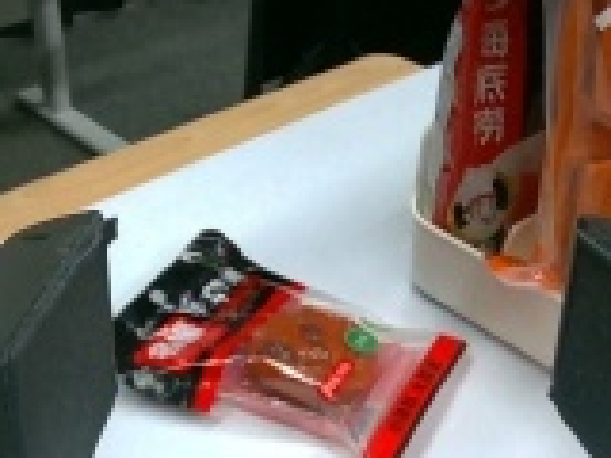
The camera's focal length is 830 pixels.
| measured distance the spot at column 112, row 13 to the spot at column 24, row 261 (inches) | 105 |
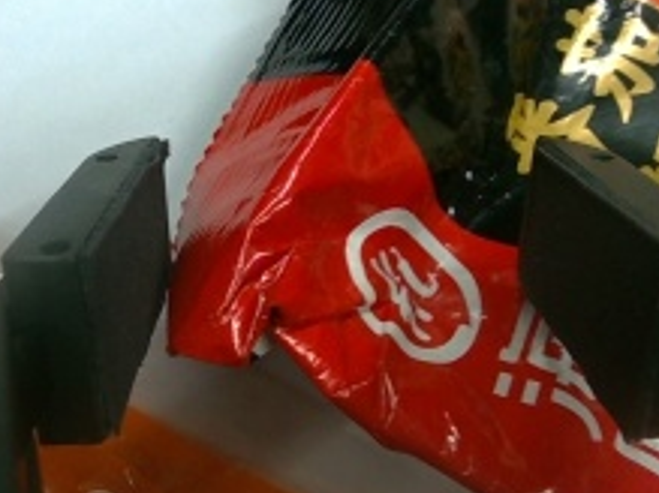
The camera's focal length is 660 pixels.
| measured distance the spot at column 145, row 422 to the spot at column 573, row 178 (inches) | 3 |
